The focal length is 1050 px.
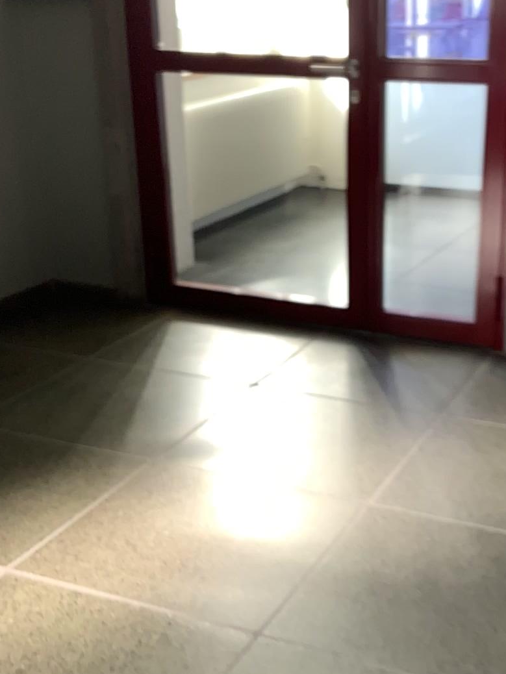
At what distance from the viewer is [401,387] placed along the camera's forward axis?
3765 mm

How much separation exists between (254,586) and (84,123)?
270 cm

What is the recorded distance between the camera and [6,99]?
15.1 ft

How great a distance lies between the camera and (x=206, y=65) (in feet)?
15.1

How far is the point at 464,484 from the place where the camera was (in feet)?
9.99

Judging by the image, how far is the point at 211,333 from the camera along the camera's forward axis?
4392 mm

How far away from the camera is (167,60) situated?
4.49 m

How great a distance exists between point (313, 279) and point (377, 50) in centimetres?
113

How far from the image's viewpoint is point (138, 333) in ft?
14.5

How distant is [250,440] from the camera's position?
336cm

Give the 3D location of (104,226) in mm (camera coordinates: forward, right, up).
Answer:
(4814, -665, 496)

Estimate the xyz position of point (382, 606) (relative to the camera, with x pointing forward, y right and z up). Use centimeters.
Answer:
(248, 31, -65)

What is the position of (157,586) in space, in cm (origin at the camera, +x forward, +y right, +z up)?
(260, -24, -62)

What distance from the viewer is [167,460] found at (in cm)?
326
